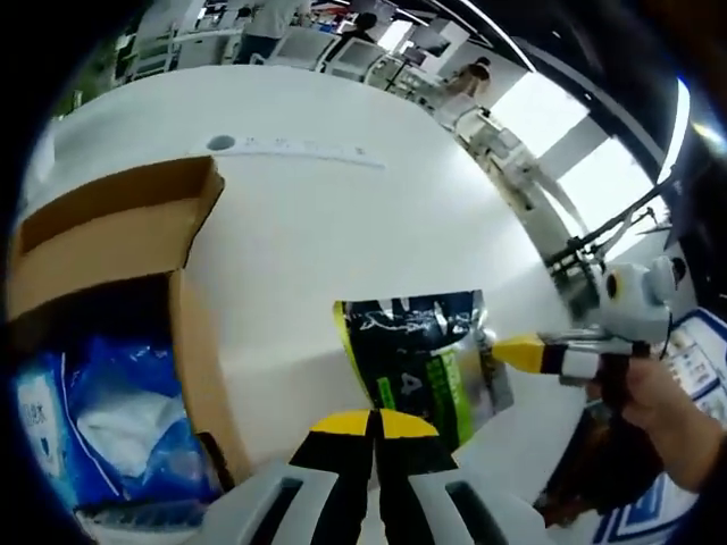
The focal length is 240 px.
Query: How far away from the viewer does pixel (550, 451) sit? (in centimeters) No need to be exact.
Result: 26 cm.
Query: How far away from the viewer does pixel (384, 217) sit? (in centimeters) No need to be exact.
Result: 29 cm.
Query: How far away from the viewer does pixel (283, 105) sit? (in centimeters) No need to be exact.
Result: 32 cm.
Query: How far away from the viewer does pixel (293, 414) sit? (in centimeters) No need to be exact.
Result: 15 cm.
Query: How far away from the viewer does pixel (201, 248) sit? (in centimeters) No need to be exact.
Result: 16 cm.
Query: How far away from the viewer does pixel (506, 377) sit? (in centimeters) No need to be exact.
Result: 19 cm.
